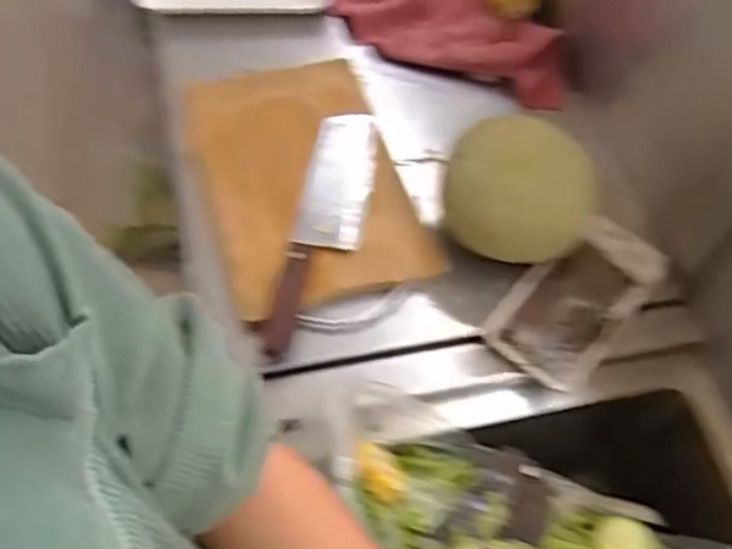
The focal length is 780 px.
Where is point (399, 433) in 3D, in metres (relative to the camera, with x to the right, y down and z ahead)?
(0.030, 0.141, 0.686)

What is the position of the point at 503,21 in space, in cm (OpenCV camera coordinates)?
(16.5, -30.5, 93.5)

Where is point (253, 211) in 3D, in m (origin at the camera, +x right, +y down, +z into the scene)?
(-0.111, -0.062, 0.765)

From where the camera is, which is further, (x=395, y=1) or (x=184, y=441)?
(x=395, y=1)

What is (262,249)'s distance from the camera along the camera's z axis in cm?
74.8

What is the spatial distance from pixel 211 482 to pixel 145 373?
65mm

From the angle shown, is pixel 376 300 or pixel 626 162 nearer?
pixel 376 300

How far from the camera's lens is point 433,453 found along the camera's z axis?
0.714 meters

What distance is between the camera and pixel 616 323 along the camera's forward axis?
73.3 centimetres

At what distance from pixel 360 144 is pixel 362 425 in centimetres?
30.2

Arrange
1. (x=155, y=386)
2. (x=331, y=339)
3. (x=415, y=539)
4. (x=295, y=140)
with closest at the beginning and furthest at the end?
(x=155, y=386) → (x=415, y=539) → (x=331, y=339) → (x=295, y=140)

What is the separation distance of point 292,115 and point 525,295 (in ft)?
1.020

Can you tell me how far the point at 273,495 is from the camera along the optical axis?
0.442m

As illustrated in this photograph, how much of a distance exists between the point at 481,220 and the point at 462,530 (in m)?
0.281

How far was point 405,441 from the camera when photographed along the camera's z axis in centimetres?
69.0

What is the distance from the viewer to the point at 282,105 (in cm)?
83.6

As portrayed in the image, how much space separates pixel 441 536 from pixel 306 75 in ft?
1.713

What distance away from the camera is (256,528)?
1.462 feet

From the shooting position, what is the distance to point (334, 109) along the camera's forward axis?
2.799ft

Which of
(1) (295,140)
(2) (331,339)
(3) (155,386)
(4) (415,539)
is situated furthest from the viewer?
(1) (295,140)

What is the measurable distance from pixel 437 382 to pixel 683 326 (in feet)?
0.808

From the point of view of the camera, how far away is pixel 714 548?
642mm

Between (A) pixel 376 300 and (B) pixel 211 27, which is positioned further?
(B) pixel 211 27
